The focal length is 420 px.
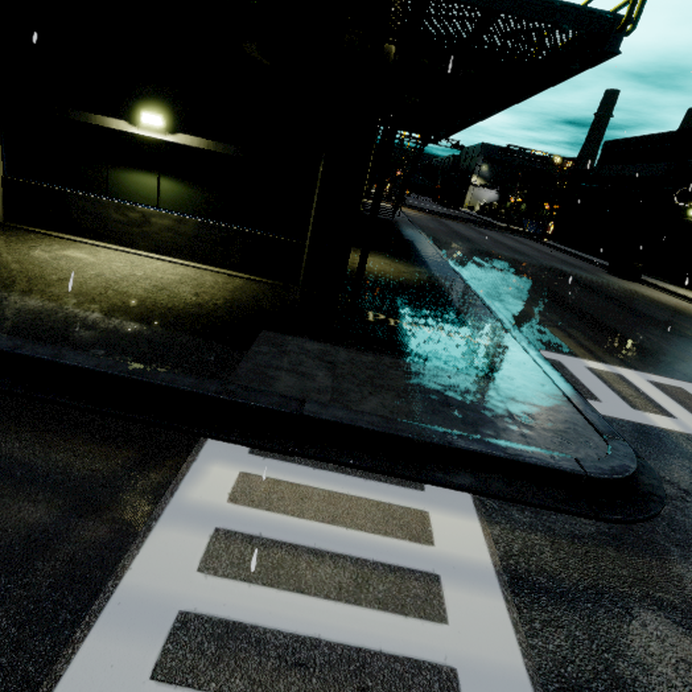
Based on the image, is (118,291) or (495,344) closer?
(118,291)

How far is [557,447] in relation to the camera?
211 inches

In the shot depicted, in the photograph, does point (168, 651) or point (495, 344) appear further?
point (495, 344)

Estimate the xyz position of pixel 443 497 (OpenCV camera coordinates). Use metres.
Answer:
(1.00, 1.56, 4.43)

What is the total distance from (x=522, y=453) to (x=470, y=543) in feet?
4.92

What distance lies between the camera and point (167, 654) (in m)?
2.57

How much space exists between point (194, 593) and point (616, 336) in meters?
13.6

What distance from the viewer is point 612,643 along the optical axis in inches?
130

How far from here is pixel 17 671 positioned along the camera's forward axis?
7.66ft

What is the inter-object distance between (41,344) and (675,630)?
682 centimetres

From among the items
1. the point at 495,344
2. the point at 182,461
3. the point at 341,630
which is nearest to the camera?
the point at 341,630

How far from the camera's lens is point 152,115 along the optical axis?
8.57 meters

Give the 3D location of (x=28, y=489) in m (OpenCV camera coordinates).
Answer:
(-2.57, 1.16, 3.41)

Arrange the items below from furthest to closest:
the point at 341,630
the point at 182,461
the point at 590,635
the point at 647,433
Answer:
1. the point at 647,433
2. the point at 182,461
3. the point at 590,635
4. the point at 341,630

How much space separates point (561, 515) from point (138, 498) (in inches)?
166

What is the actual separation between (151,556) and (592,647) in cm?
335

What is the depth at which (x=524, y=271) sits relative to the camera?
2201cm

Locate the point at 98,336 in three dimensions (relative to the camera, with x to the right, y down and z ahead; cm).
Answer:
(-377, -16, 636)

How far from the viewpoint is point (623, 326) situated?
14.3 meters

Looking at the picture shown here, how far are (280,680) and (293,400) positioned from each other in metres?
2.75

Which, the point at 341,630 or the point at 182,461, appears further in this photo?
the point at 182,461

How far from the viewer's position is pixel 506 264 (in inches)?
901

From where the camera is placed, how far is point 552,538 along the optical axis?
4230mm
